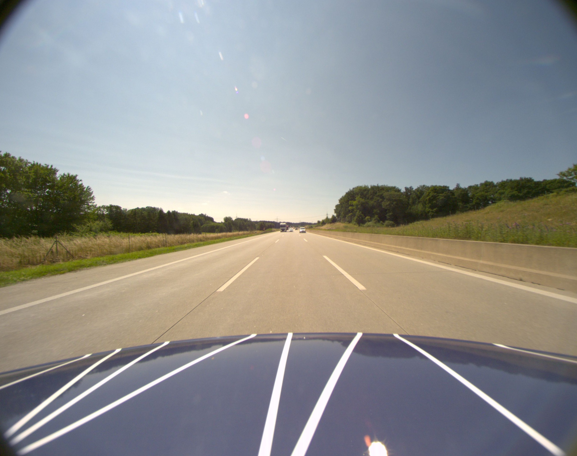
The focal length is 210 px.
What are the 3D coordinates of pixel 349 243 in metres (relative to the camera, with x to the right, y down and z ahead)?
(5.79, 1.47, 19.43)

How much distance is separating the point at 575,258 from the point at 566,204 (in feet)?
135

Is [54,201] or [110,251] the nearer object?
[110,251]

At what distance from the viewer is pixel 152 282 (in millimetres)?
6886

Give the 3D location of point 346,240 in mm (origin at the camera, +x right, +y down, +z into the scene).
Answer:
(6335, 1364, 22405)

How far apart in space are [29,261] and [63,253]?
207 centimetres

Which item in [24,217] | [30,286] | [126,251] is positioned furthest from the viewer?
[24,217]

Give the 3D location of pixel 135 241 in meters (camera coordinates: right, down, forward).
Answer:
(-14.62, 1.32, 19.85)

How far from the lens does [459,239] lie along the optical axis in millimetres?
8227

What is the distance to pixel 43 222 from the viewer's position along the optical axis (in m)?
34.4

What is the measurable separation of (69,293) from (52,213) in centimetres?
4508

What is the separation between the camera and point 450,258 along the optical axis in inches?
302

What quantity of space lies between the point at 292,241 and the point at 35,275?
19585 mm

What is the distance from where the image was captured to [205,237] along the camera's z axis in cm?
3139

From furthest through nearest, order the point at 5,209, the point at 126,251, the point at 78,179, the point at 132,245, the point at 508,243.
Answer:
the point at 78,179 → the point at 5,209 → the point at 132,245 → the point at 126,251 → the point at 508,243

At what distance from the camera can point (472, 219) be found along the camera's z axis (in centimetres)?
3938

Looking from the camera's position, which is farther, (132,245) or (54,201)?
(54,201)

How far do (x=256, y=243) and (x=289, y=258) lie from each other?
1254 cm

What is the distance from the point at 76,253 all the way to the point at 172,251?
655 cm

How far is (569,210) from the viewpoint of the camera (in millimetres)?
26850

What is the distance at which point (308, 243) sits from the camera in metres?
21.0

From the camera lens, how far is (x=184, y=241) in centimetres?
2542

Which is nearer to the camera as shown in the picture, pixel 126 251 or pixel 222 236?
pixel 126 251
